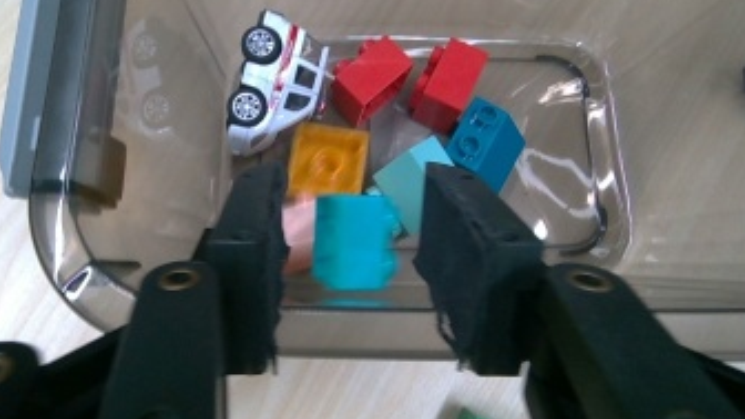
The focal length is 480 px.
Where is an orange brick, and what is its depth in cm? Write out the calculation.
Pixel: (327, 160)
Opposite edges: (289, 159), (366, 165)
Span in the image = √((366 - 289)² + (165 - 159)²) = 77 px
Actual span ≈ 3.3 cm
Depth = focal length · actual span / span in the image = 480 · 3.3 / 77 = 20.6 cm
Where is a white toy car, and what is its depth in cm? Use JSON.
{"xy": [273, 80], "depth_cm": 20.7}
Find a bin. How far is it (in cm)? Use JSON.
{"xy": [118, 136], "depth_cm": 13.4}
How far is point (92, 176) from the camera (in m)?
0.117
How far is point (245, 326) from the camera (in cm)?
7.6
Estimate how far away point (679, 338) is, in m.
0.098
